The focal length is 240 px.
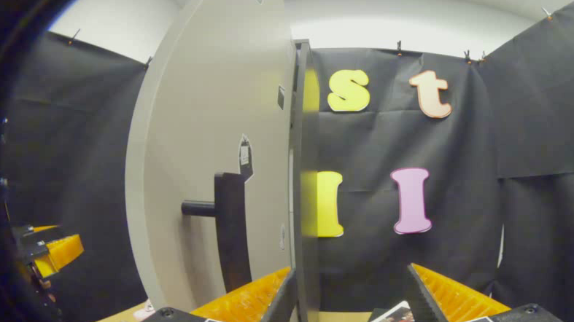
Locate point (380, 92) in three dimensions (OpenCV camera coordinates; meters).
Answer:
(0.317, -0.286, 0.750)

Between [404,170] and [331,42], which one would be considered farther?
[331,42]

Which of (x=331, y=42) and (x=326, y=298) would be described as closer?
(x=326, y=298)

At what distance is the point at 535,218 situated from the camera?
0.363 meters

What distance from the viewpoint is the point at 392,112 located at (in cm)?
71.6

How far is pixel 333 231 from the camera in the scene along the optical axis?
2.162 ft

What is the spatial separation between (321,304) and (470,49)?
1.321 metres

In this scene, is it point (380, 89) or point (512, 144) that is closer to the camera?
point (512, 144)

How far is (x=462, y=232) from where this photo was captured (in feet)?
1.770

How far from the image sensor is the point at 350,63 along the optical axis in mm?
808

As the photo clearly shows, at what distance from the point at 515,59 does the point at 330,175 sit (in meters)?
0.856

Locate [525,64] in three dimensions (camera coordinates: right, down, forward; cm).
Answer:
(76.5, -42.5, 41.0)

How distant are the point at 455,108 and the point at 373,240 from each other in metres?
0.596

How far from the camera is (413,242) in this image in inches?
23.06

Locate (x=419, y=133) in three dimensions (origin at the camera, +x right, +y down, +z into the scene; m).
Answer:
(0.423, -0.110, 0.668)

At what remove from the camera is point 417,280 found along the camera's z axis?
10.2cm

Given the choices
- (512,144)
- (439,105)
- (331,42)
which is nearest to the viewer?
(512,144)

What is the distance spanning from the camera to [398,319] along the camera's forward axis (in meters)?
0.404

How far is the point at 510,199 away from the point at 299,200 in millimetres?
680

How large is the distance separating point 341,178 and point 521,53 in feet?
2.831

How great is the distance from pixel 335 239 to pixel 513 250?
0.603 metres

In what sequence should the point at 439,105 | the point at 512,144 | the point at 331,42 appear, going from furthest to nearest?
the point at 331,42 → the point at 439,105 → the point at 512,144

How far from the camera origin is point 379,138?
706mm
